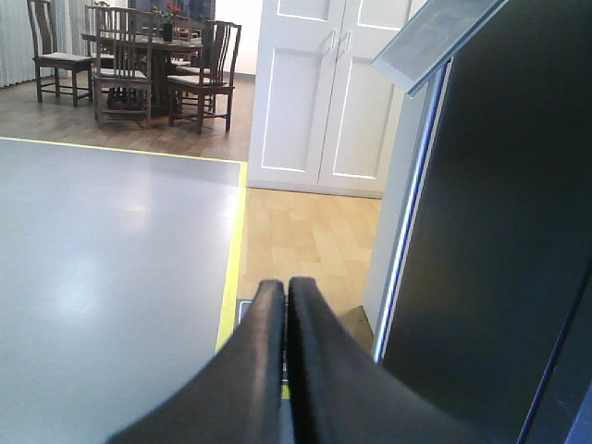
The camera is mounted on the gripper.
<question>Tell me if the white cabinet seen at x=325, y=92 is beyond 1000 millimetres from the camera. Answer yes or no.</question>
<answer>Yes</answer>
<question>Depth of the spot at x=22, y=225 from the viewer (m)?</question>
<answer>Its depth is about 2.250 metres.</answer>
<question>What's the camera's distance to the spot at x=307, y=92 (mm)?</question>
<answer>Maybe 2720 millimetres.</answer>
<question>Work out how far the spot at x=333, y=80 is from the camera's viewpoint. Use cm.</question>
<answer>The depth is 268.6 centimetres.</answer>
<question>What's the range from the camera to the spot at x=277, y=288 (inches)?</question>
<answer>Roughly 4.6 inches from the viewpoint.</answer>
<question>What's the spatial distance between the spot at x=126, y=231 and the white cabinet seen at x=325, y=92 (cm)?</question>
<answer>Straight line: 138.3 centimetres.</answer>
